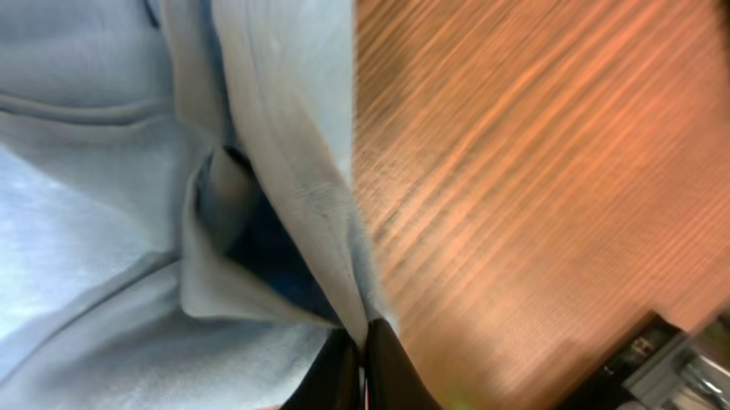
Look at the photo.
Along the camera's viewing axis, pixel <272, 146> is 12.6 cm out.
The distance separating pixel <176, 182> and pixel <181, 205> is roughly 0.8 cm.
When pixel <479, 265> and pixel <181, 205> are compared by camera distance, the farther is pixel <479, 265>.
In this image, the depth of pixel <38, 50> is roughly 10.0 cm.
